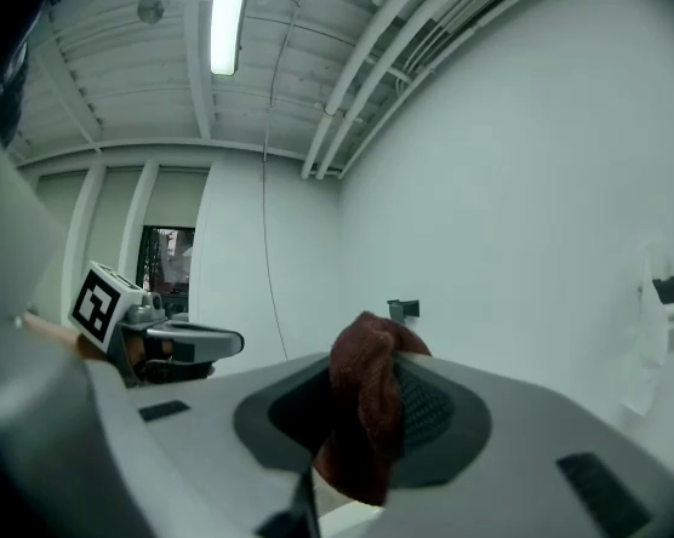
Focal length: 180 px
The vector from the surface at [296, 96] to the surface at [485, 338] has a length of 233.0 centimetres.
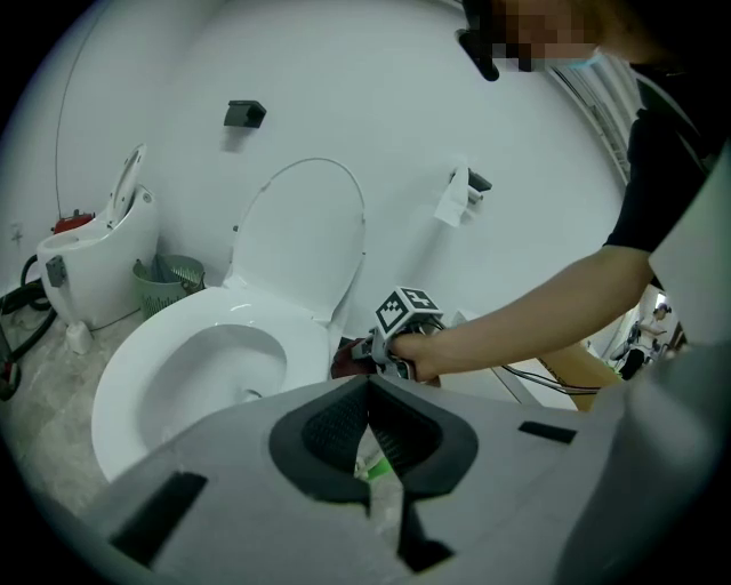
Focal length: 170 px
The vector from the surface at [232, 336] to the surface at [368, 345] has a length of 37.2 centimetres.
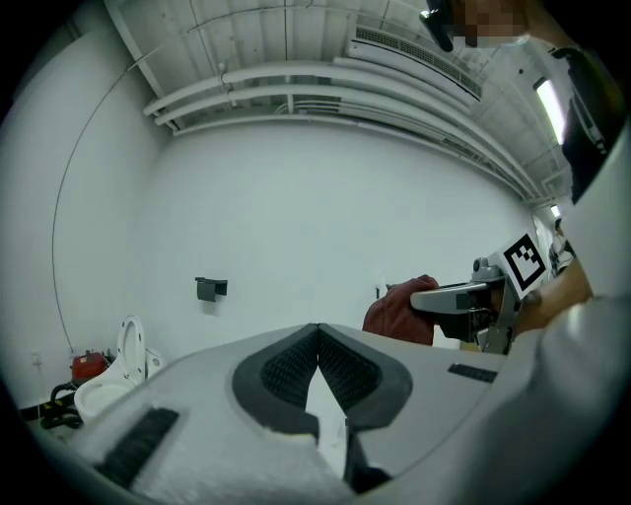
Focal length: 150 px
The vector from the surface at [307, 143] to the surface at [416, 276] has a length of 136.9 centimetres.
